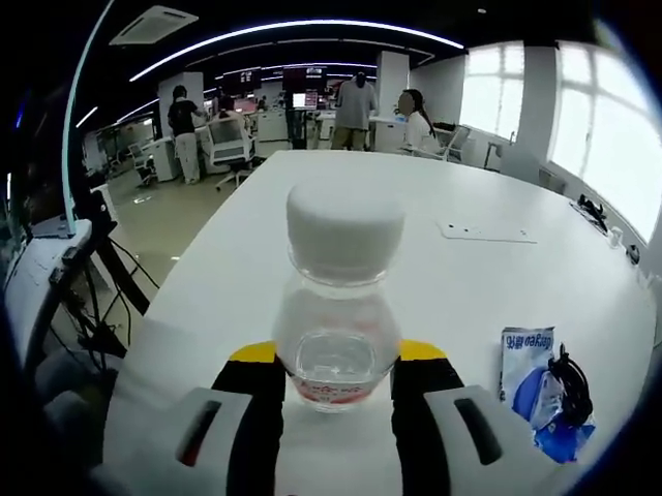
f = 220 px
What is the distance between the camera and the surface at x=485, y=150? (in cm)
273.0 cm.

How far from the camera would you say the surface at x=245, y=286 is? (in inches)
10.2 in.

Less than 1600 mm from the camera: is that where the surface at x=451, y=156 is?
No.

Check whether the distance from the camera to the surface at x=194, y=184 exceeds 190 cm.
Yes.

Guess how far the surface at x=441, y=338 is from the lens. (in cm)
20.6 cm.

